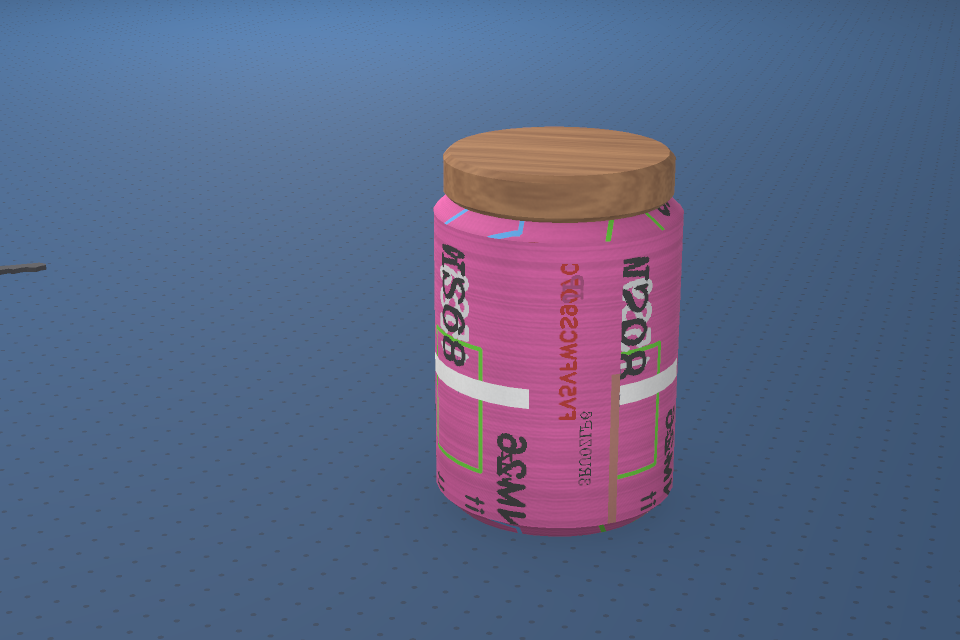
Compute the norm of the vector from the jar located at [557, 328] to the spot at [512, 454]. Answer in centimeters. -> That's roughly 4.6 cm.
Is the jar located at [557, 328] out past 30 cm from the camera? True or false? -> true
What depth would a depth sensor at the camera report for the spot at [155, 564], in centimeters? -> I'd say 52.0 cm.
